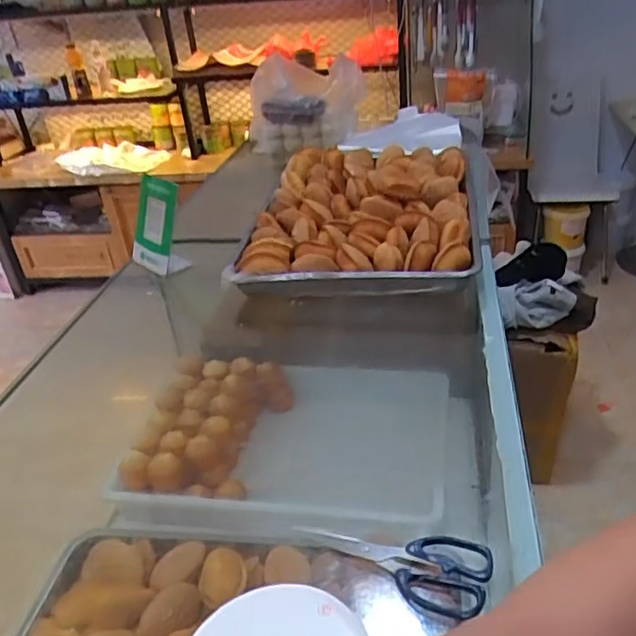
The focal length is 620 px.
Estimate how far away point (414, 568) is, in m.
0.560
